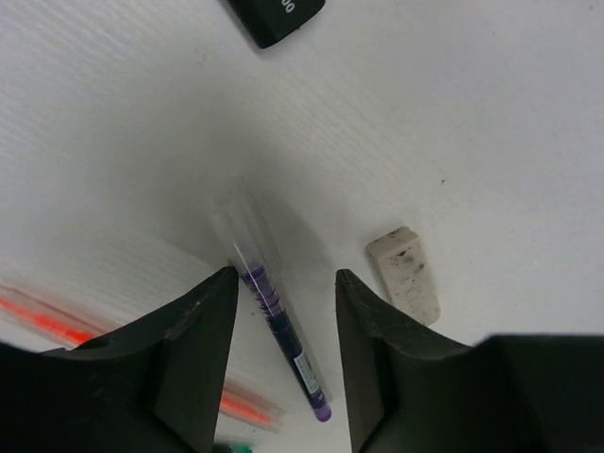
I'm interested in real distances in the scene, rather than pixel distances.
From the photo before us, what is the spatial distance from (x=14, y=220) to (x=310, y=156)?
100mm

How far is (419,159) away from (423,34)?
4.5 centimetres

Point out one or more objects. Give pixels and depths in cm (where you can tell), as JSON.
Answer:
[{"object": "smudged white eraser", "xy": [406, 274], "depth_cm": 16.0}, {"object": "clear-barrelled purple-ink pen", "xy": [282, 336]}]

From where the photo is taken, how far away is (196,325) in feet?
0.301

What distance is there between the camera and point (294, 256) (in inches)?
6.00

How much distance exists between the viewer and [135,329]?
0.083 m

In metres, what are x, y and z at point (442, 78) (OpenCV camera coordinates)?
(0.052, -0.056, 0.132)

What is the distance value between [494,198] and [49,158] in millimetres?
174

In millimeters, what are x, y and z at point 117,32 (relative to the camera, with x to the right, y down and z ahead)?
(-50, -55, 101)

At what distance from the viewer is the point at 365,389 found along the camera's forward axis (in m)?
0.081

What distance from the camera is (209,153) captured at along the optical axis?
124 millimetres

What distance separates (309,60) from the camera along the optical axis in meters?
0.118

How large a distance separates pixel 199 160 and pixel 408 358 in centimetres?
9.5

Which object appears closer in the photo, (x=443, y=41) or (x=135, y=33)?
(x=135, y=33)

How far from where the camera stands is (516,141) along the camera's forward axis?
0.154 meters

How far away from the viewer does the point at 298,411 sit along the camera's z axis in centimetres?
20.2

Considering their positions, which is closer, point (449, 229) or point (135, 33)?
point (135, 33)

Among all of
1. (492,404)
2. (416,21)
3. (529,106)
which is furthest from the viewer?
(529,106)
